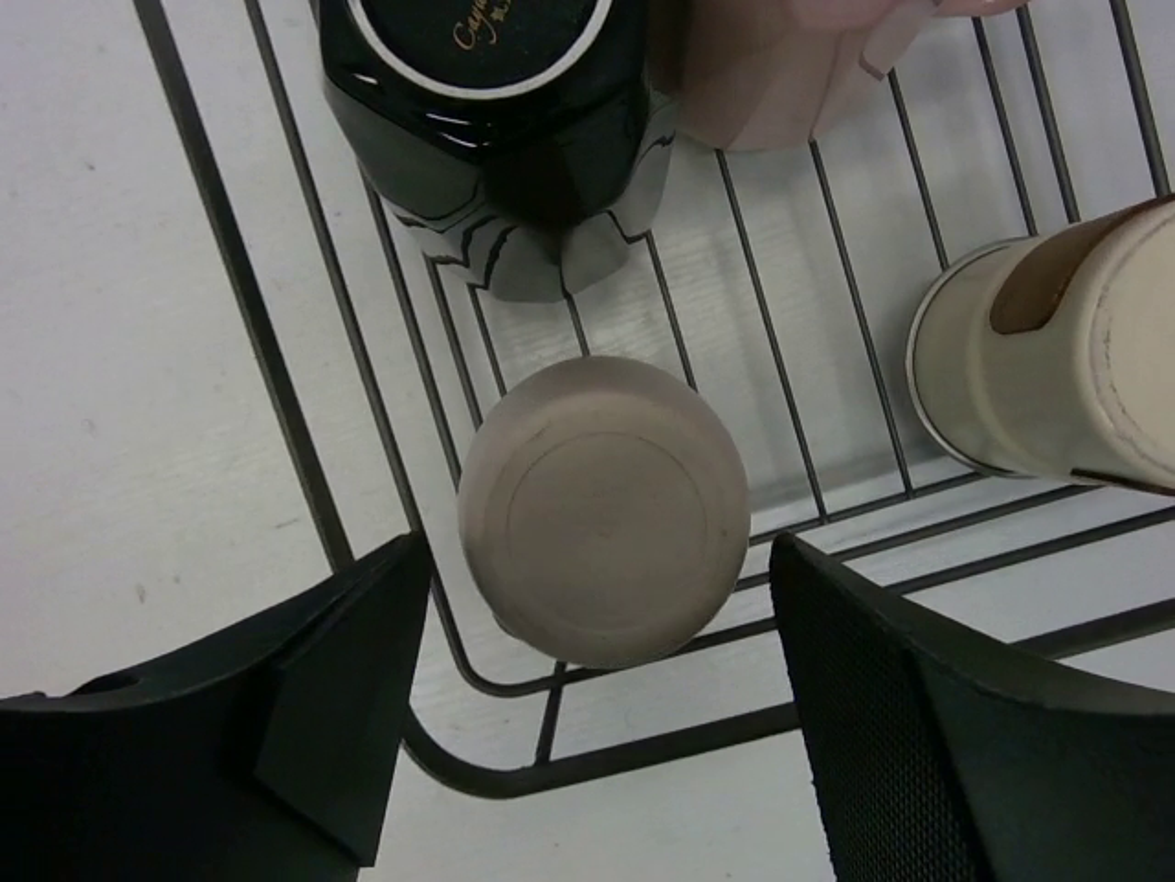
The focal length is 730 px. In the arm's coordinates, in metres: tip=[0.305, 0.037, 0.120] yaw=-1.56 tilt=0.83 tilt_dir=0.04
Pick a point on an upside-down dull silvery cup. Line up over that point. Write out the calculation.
Upside-down dull silvery cup: at (603, 509)
Going straight down, the gripper lands at: (595, 539)
Gap right in the picture ≈ 0.002 m
Gap up in the picture ≈ 0.008 m
Picture right, in the arm's axes = (cos(yaw), sin(yaw)) = (cos(-1.56), sin(-1.56)) = (0.011, -1.000)
Picture up, in the arm's axes = (-sin(yaw), cos(yaw)) = (1.000, 0.011)
Move = gap right * picture right + gap up * picture up = 0.002 * (0.011, -1.000) + 0.008 * (1.000, 0.011) = (0.008, -0.002) m
Target = tip + move = (0.305, 0.037) + (0.008, -0.002) = (0.313, 0.035) m
Distance to move = sqrt(0.008^2 + (-0.002)^2) = 0.008 m
Already lined up (within 0.02 m)? 0.008 < 0.02, so yes
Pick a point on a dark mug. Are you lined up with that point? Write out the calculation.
Dark mug: at (487, 92)
Going straight down, the gripper lands at: (595, 539)
Gap right in the picture ≈ -0.017 m
Gap up in the picture ≈ 0.078 m
Picture right, in the arm's axes = (cos(yaw), sin(yaw)) = (cos(-1.56), sin(-1.56)) = (0.011, -1.000)
Picture up, in the arm's axes = (-sin(yaw), cos(yaw)) = (1.000, 0.011)
Move = gap right * picture right + gap up * picture up = -0.017 * (0.011, -1.000) + 0.078 * (1.000, 0.011) = (0.078, 0.018) m
Target = tip + move = (0.305, 0.037) + (0.078, 0.018) = (0.383, 0.055) m
Distance to move = sqrt(0.078^2 + 0.018^2) = 0.080 m
Lined up (within 0.02 m)? 0.080 >= 0.02, so no
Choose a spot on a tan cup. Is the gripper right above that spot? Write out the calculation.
Tan cup: at (1056, 350)
Going straight down, the gripper lands at: (595, 539)
Gap right in the picture ≈ 0.100 m
Gap up in the picture ≈ 0.040 m
Picture right, in the arm's axes = (cos(yaw), sin(yaw)) = (cos(-1.56), sin(-1.56)) = (0.011, -1.000)
Picture up, in the arm's axes = (-sin(yaw), cos(yaw)) = (1.000, 0.011)
Move = gap right * picture right + gap up * picture up = 0.100 * (0.011, -1.000) + 0.040 * (1.000, 0.011) = (0.041, -0.100) m
Target = tip + move = (0.305, 0.037) + (0.041, -0.100) = (0.346, -0.063) m
Distance to move = sqrt(0.041^2 + (-0.100)^2) = 0.108 m
Lined up (within 0.02 m)? 0.108 >= 0.02, so no
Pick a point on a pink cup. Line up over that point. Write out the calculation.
Pink cup: at (781, 74)
Going straight down, the gripper lands at: (595, 539)
Gap right in the picture ≈ 0.043 m
Gap up in the picture ≈ 0.108 m
Picture right, in the arm's axes = (cos(yaw), sin(yaw)) = (cos(-1.56), sin(-1.56)) = (0.011, -1.000)
Picture up, in the arm's axes = (-sin(yaw), cos(yaw)) = (1.000, 0.011)
Move = gap right * picture right + gap up * picture up = 0.043 * (0.011, -1.000) + 0.108 * (1.000, 0.011) = (0.108, -0.042) m
Target = tip + move = (0.305, 0.037) + (0.108, -0.042) = (0.413, -0.005) m
Distance to move = sqrt(0.108^2 + (-0.042)^2) = 0.116 m
Already lined up (within 0.02 m)? 0.116 >= 0.02, so no
